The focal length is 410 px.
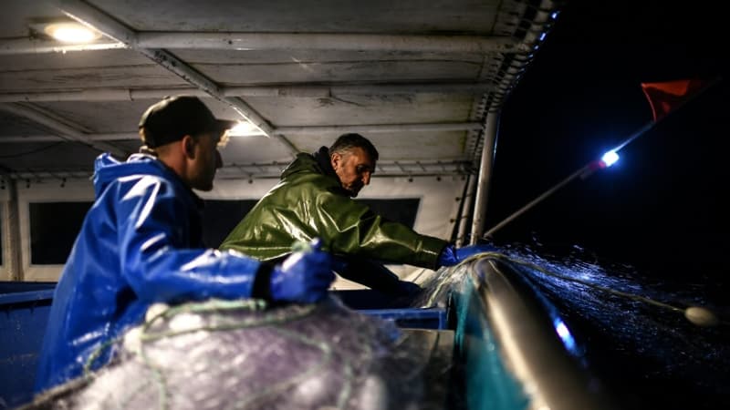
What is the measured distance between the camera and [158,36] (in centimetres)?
298

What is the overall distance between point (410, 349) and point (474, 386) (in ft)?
1.07

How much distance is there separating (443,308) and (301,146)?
409cm

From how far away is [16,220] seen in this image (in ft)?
23.2

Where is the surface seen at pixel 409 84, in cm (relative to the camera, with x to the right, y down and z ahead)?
(43, -118, 397)

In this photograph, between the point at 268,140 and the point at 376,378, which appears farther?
the point at 268,140

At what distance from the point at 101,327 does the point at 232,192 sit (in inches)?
223

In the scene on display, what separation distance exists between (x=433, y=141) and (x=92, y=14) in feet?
13.1

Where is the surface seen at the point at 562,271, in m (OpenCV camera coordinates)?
(1.45, 0.49, 2.98)

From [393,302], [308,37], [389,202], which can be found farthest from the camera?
[389,202]

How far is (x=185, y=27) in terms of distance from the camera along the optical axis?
9.68 feet

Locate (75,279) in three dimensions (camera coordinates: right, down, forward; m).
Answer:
(-1.03, 0.27, 1.45)

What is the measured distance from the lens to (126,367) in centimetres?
111

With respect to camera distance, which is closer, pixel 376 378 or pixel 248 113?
pixel 376 378

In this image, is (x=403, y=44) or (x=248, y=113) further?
(x=248, y=113)

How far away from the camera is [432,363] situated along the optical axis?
1.47 m

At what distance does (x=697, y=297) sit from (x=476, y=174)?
3.69 metres

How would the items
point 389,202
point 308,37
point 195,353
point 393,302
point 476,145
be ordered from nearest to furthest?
point 195,353 < point 308,37 < point 393,302 < point 476,145 < point 389,202

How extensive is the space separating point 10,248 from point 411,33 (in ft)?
25.9

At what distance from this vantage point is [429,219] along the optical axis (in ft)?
22.0

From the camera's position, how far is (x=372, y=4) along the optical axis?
2.69 meters

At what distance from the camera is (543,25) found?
2.77 metres

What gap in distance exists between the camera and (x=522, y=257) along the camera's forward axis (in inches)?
108
